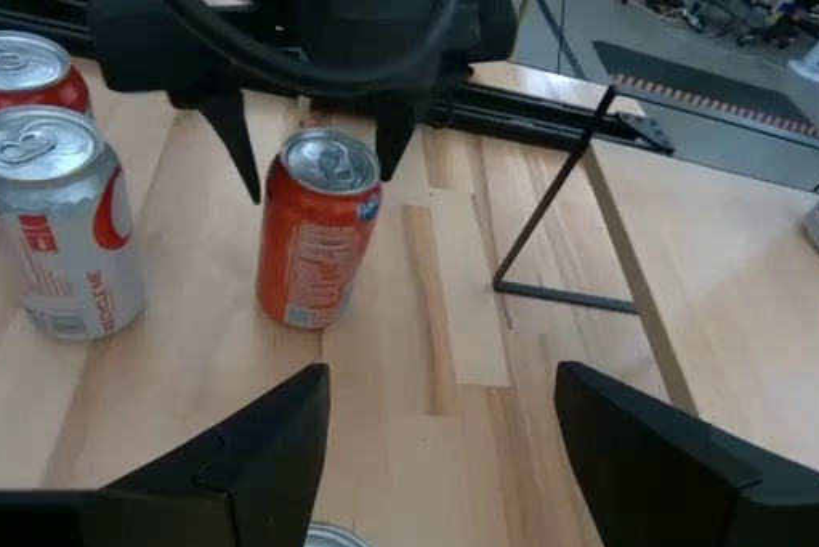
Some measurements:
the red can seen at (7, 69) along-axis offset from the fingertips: 18 cm
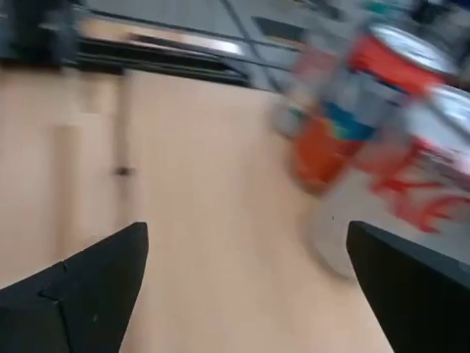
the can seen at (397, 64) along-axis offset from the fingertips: 11 cm
